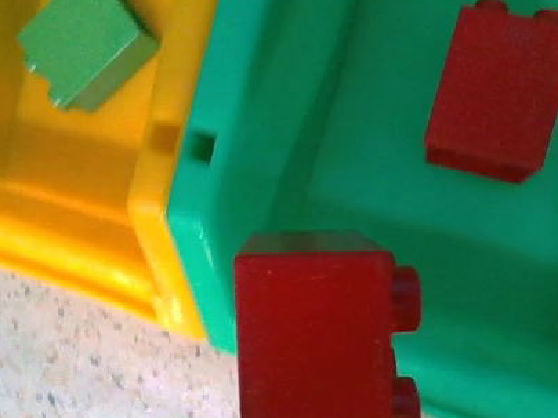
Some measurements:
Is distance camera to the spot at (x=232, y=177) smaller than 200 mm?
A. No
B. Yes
B
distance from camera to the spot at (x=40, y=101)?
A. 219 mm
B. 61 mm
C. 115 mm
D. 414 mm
A
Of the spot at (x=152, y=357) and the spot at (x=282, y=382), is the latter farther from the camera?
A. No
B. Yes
A
